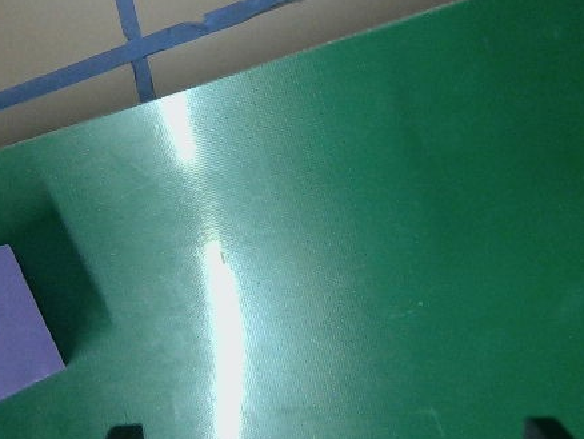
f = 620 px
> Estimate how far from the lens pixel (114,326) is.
25.7 cm
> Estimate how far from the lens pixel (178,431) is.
25.4 cm
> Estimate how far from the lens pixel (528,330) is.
20.1 cm
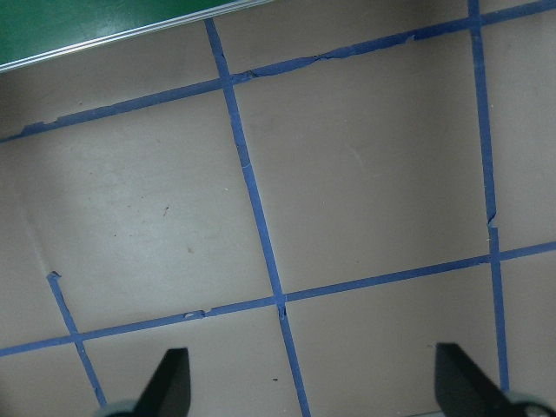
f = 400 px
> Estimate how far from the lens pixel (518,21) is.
37.2 cm
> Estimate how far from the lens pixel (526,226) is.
42.8 cm
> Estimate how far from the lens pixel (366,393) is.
49.2 cm
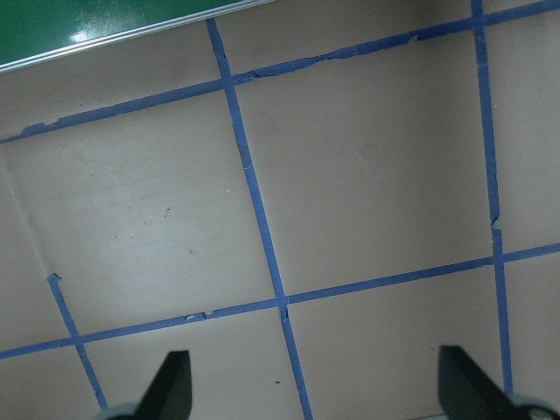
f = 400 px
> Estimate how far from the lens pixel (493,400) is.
11.0 cm
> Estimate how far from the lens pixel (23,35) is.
31.5 cm
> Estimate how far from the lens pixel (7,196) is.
42.9 cm
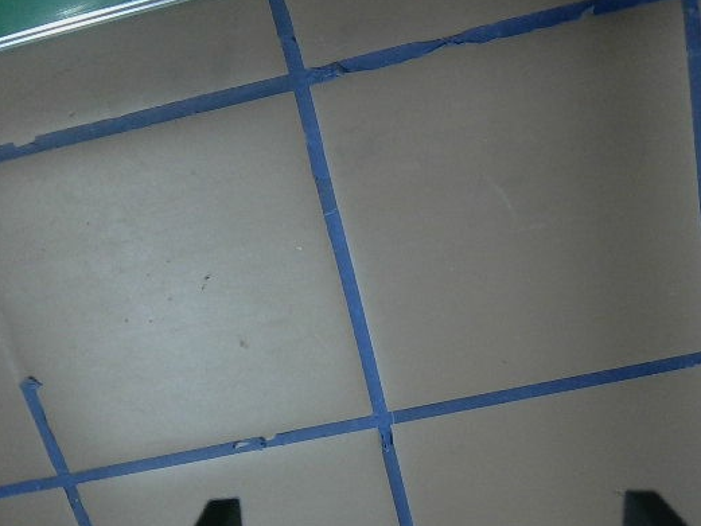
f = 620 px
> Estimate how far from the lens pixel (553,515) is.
46.3 cm
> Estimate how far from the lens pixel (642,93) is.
38.0 cm
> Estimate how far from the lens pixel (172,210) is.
42.2 cm
